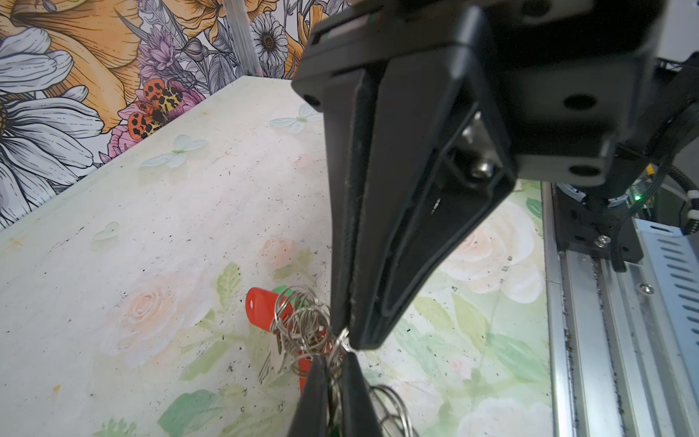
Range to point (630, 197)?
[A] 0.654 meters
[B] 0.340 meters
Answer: B
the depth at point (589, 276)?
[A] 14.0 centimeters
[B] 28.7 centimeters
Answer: B
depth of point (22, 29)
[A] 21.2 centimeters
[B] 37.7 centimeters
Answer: B
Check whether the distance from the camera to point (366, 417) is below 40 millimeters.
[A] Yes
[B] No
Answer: B
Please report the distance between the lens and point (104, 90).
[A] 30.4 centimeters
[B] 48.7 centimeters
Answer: B
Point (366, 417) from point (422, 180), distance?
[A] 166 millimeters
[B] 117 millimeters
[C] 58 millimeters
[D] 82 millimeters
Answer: C
